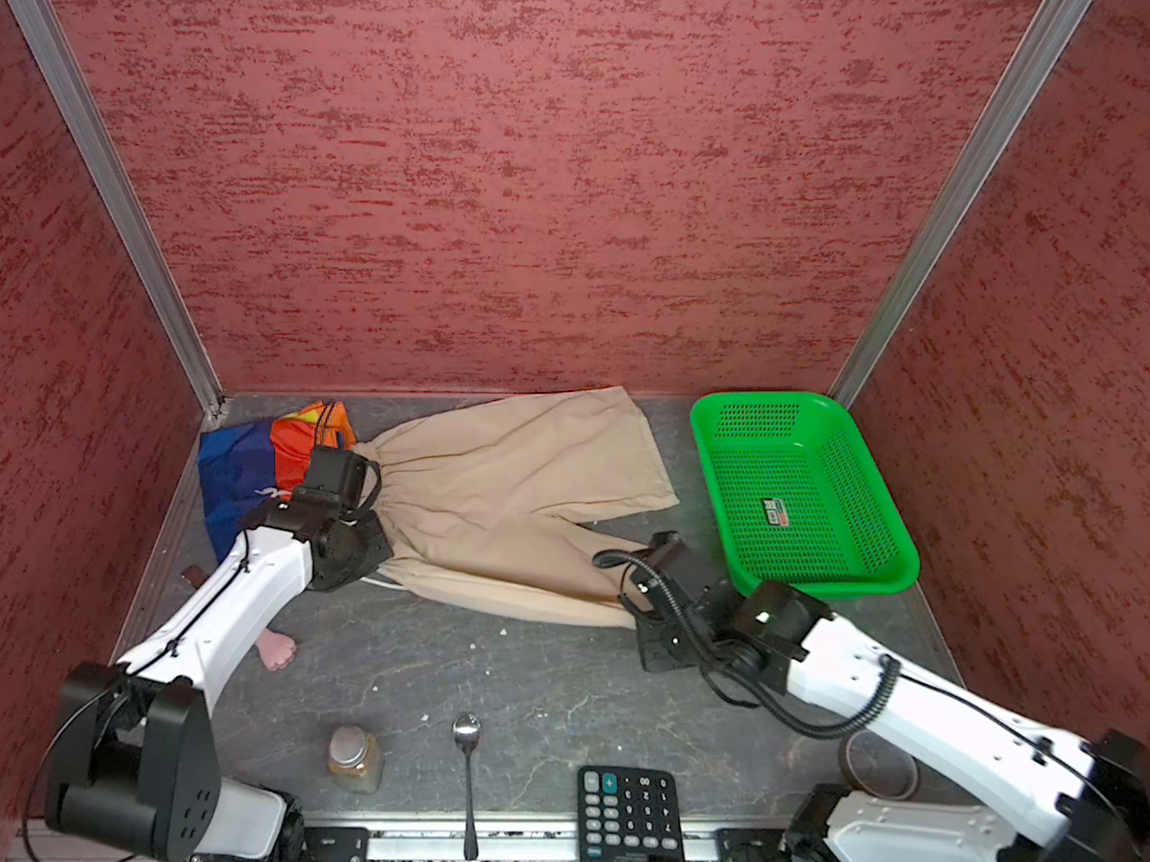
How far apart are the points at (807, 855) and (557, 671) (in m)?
0.353
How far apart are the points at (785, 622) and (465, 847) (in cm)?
47.7
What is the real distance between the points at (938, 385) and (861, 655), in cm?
69.8
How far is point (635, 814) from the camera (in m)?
0.772
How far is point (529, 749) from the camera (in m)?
0.841
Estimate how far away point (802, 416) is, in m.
1.133
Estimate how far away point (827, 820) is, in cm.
64.9
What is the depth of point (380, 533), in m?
0.791
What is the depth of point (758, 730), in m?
0.867
